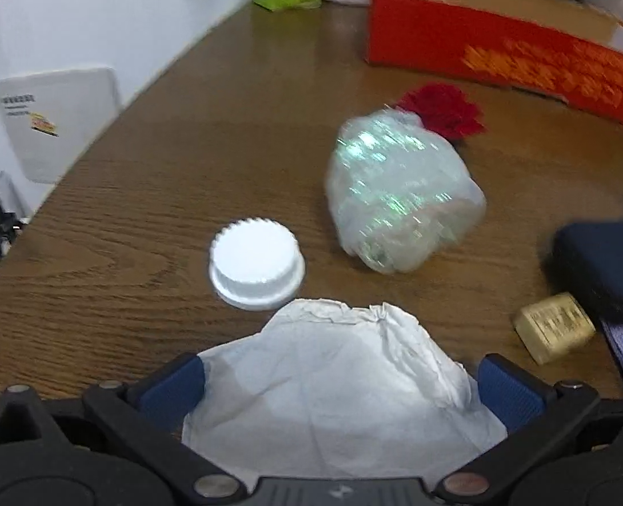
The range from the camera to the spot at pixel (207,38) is 0.419 m.
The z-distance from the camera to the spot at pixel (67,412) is 0.083 m.
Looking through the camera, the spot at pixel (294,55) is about 0.375 m away.
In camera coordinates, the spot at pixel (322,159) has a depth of 0.255 m.
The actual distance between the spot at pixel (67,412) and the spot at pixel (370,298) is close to 0.132 m.
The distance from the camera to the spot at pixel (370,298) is 0.184 m.
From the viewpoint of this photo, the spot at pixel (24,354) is 0.161 m away.
